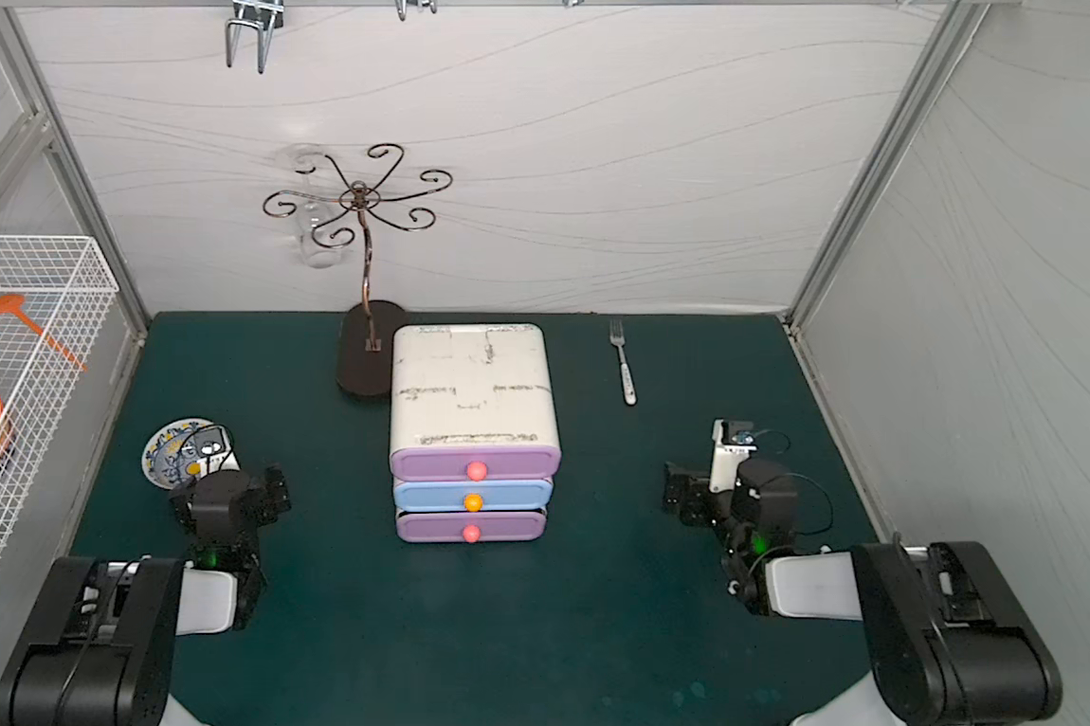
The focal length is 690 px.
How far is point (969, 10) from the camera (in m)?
0.850
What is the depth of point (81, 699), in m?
0.447
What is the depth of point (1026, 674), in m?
0.462
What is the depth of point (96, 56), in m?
0.900
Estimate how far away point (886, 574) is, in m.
0.507
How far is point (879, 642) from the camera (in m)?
0.510
